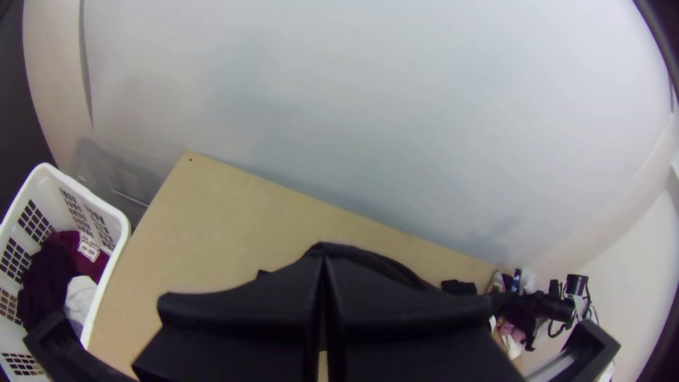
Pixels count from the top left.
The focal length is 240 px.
The point at [308, 164] lies at roughly 53.7 cm from the camera.
Of the point at [454, 129] and the point at [311, 196], the more remote from the camera is the point at [311, 196].
Of the point at [445, 25] and the point at [193, 136], the lower depth value goes to the point at [445, 25].
Seen from the camera, the point at [407, 39] lies at a depth of 31.3 cm.
The distance from the camera to the point at [132, 243] is 34.8 cm.
As the crow flies, the point at [445, 25] to the point at [407, 39] is 7.3 cm.
